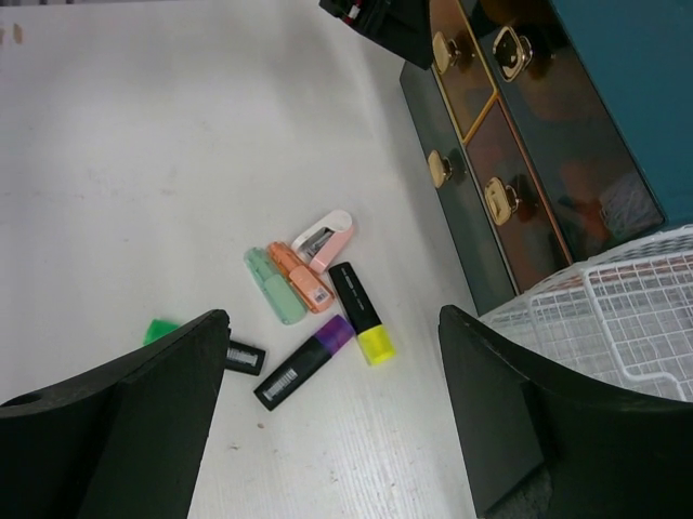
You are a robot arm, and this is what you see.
the yellow-tipped highlighter approach depth from the gripper tips ... 14.3 centimeters
the yellow-tipped highlighter left-right offset from the jaws ... Right 1.9 centimeters
